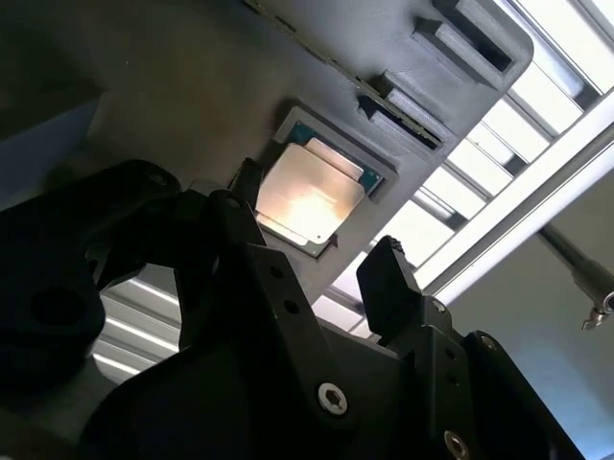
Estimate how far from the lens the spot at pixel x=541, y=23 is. It's roughly 15.6 centimeters from the lens.
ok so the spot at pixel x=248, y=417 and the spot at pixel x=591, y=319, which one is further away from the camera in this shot The spot at pixel x=591, y=319, I'd say.
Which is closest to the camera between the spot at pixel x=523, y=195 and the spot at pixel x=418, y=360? The spot at pixel x=418, y=360 is in front.
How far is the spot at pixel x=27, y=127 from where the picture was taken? It's 12.0 centimeters away.
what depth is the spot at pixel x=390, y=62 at That's 15.6 centimeters.
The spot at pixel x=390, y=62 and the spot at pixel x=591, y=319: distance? The distance is about 35.9 centimeters.
